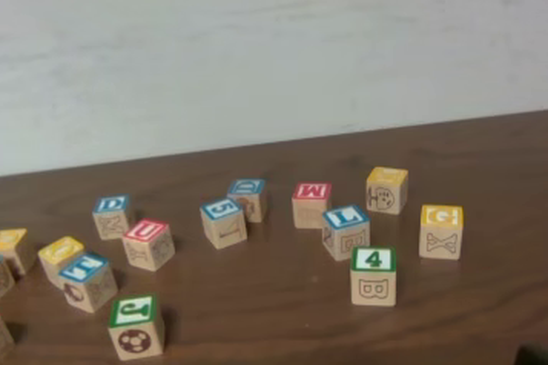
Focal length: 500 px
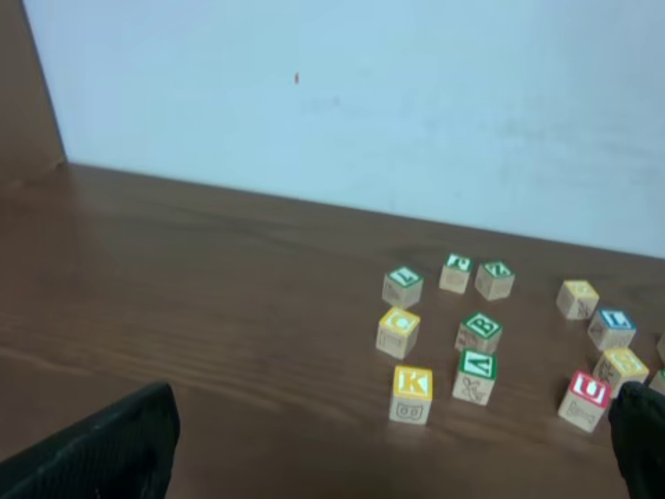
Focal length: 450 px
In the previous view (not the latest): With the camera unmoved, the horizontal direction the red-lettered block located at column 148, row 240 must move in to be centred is right.
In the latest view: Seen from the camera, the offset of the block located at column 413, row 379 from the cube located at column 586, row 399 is 13.8 centimeters left, 1.8 centimeters up and 0.4 centimeters back.
